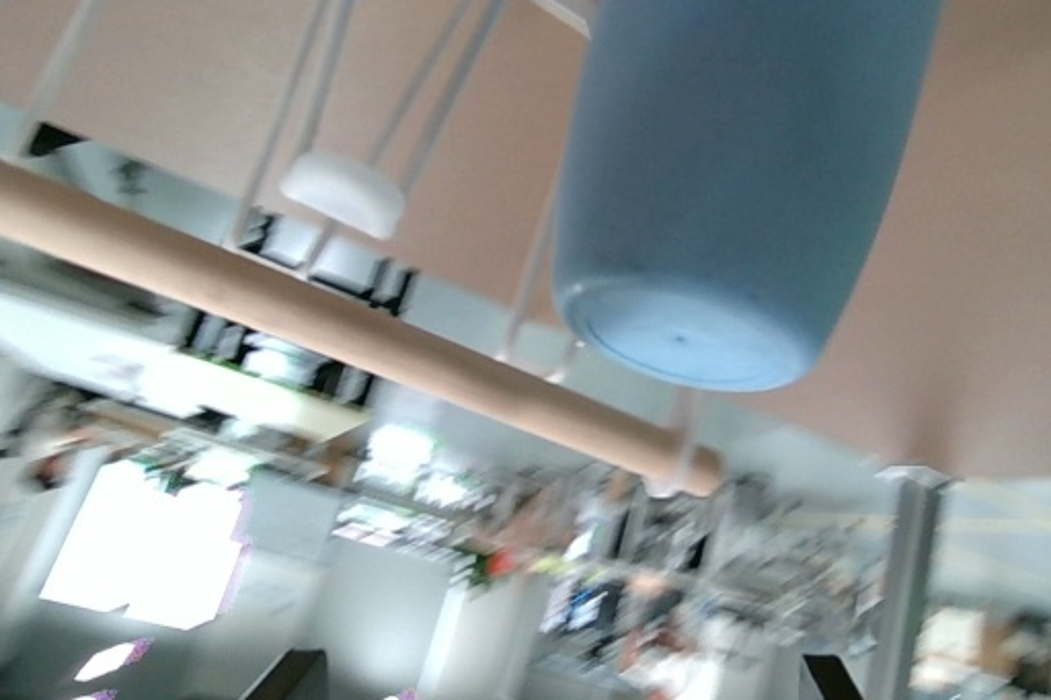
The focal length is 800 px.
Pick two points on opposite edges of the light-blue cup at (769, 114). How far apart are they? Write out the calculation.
Real span ≈ 6.8 cm
Edge pixels: (583, 66), (903, 149)
Span in pixels = √((903 − 583)² + (149 − 66)²) = 331 px
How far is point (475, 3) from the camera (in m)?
0.308
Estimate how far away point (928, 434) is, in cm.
72.4
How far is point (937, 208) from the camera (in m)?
0.371
